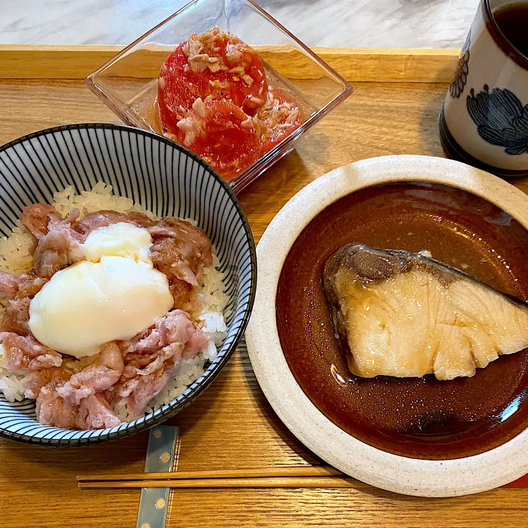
est. length of the poached egg (centimeters) = 7.5
physical length of the tomato slice located at (210, 76) (centimeters) = 6.5
the tomato salad span across (centimeters) = 8.3
the poached egg breadth (centimeters) = 4.7
nearest to cam (the poached egg|the tomato slice located at (210, 76)) = poached egg
